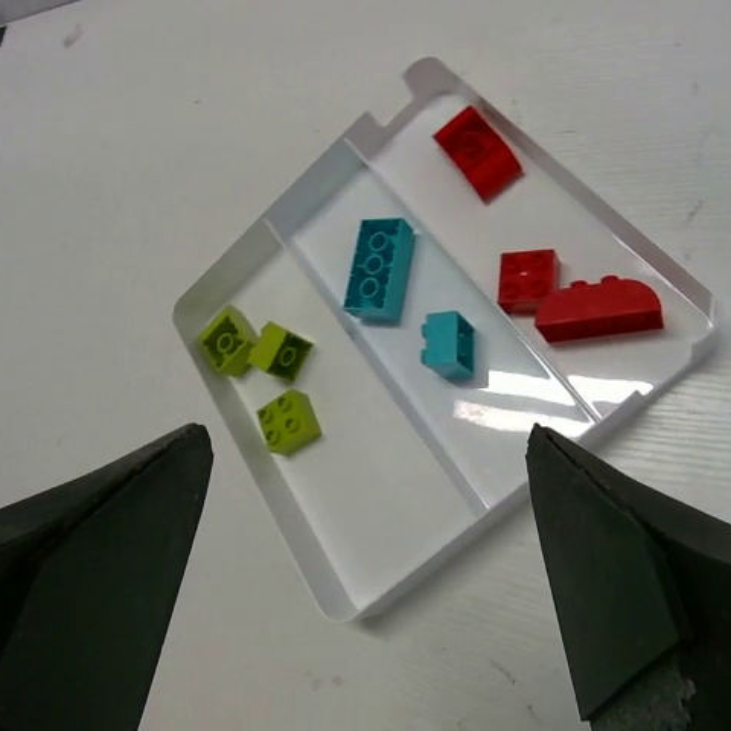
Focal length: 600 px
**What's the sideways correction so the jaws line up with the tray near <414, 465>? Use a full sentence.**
The sideways correction needed to align the end effector with the tray is 0.019 m right.

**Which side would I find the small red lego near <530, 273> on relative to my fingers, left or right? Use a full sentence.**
Horizontally, the small red lego near <530, 273> is offset from the gripper to the right.

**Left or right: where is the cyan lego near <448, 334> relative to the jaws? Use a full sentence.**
In this image, the cyan lego near <448, 334> sits on the gripper's right.

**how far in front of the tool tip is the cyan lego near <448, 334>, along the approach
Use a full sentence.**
The fingertips would draw level with the cyan lego near <448, 334> after a forward move of 0.151 m.

